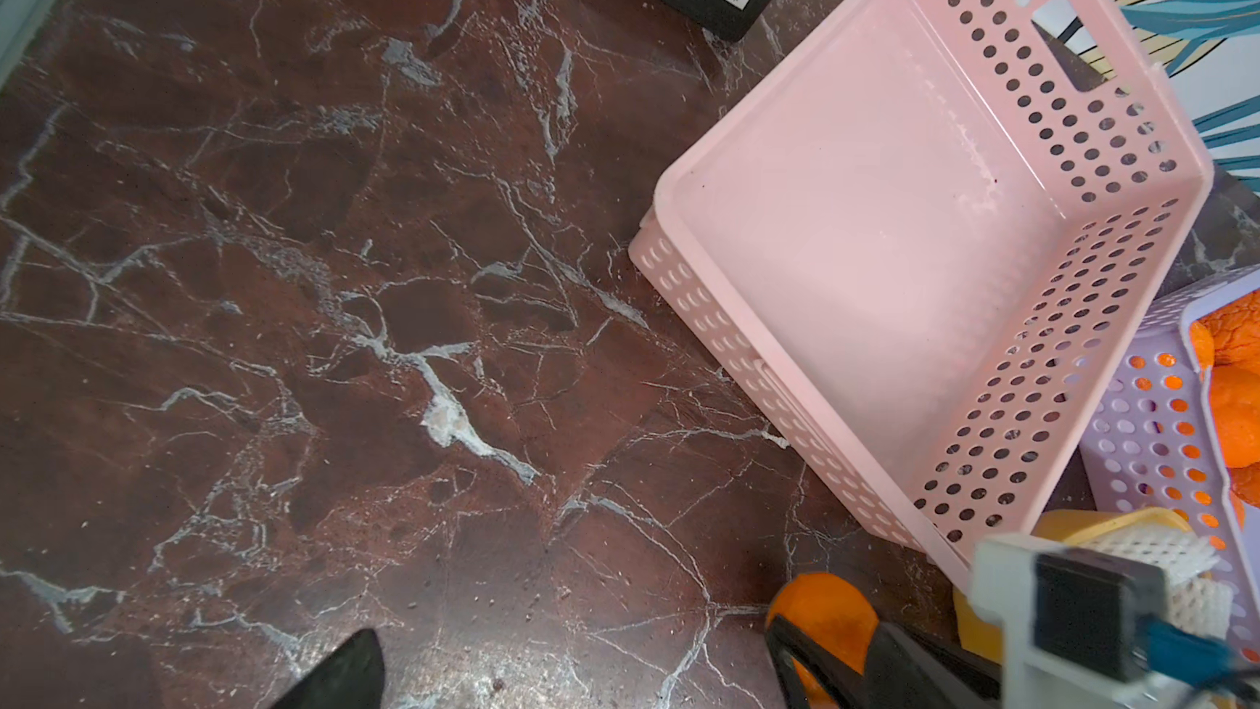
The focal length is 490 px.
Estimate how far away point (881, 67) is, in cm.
35.6
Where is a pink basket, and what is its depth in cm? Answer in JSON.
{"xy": [912, 237], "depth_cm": 35.3}
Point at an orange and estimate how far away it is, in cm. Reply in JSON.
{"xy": [825, 606], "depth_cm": 25.8}
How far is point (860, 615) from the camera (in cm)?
25.7
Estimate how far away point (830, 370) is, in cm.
32.5
